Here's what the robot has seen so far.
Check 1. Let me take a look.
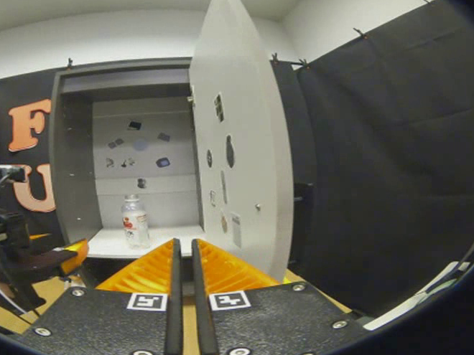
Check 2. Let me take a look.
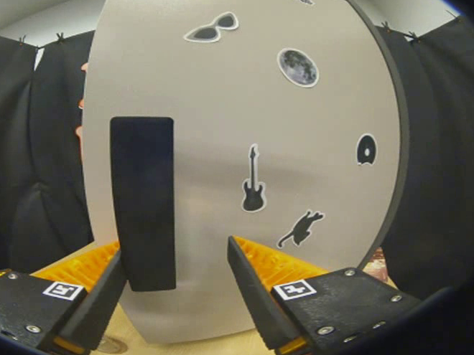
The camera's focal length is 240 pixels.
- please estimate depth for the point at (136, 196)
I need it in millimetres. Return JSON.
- {"value_mm": 111}
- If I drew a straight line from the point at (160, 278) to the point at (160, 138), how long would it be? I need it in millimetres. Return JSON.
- {"value_mm": 99}
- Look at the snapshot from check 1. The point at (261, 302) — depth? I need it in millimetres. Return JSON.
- {"value_mm": 72}
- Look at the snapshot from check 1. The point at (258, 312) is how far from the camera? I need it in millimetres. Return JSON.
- {"value_mm": 67}
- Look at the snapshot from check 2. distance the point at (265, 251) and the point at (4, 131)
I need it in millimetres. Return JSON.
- {"value_mm": 892}
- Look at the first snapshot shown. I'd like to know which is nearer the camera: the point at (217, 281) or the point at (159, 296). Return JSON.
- {"value": "point at (159, 296)"}
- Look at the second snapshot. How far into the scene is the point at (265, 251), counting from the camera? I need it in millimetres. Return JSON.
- {"value_mm": 129}
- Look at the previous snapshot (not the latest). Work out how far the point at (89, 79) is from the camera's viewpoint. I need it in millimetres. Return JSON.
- {"value_mm": 481}
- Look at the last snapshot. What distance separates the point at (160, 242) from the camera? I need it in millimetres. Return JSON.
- {"value_mm": 123}
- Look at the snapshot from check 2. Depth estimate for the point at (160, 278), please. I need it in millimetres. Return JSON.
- {"value_mm": 129}
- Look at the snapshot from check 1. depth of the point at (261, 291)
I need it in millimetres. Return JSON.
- {"value_mm": 79}
